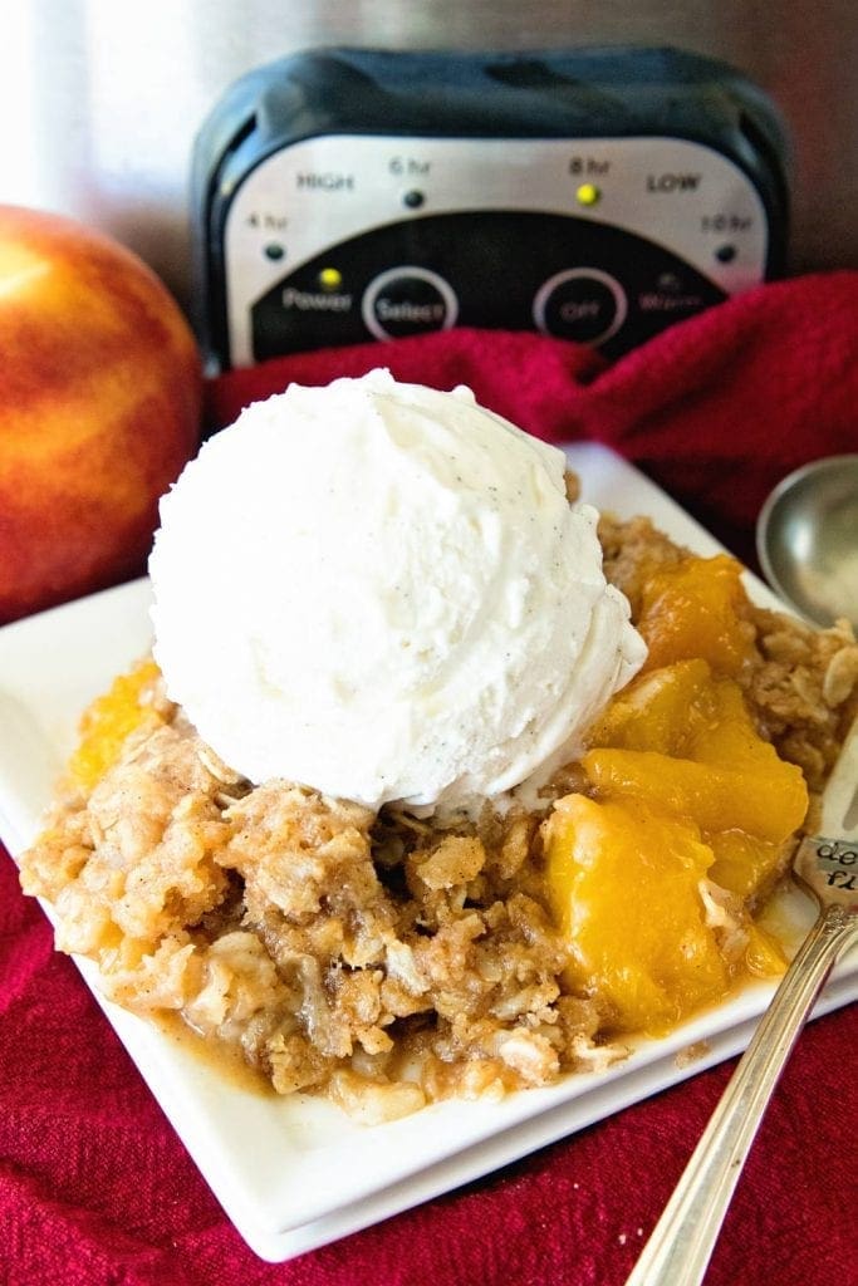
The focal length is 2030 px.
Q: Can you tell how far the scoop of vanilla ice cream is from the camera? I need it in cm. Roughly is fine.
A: around 26 cm
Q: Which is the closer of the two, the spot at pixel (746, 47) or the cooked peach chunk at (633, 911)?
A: the cooked peach chunk at (633, 911)
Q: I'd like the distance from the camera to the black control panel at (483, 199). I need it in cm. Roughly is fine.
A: around 36 cm
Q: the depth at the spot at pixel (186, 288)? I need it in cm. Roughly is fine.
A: around 39 cm
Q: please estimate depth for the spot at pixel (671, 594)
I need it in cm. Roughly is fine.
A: around 31 cm
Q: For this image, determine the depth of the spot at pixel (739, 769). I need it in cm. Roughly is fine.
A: around 29 cm
